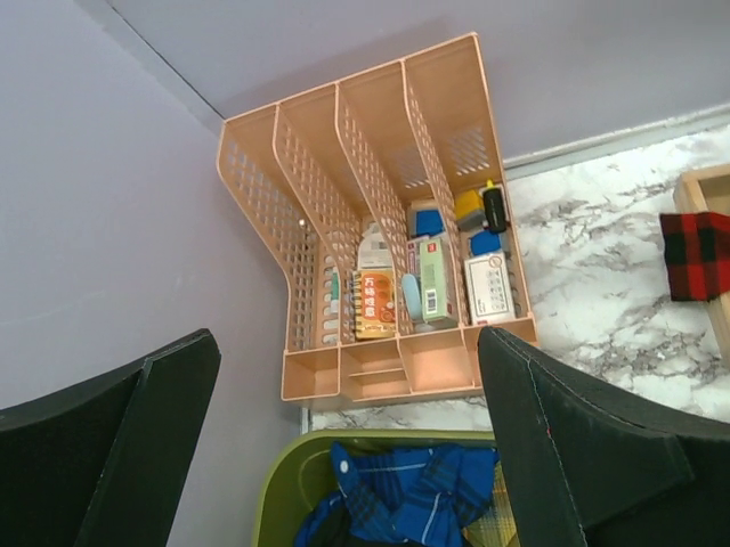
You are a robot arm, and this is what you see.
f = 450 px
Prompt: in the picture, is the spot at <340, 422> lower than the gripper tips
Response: yes

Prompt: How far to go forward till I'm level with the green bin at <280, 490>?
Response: 49 mm

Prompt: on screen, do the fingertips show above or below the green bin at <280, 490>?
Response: above

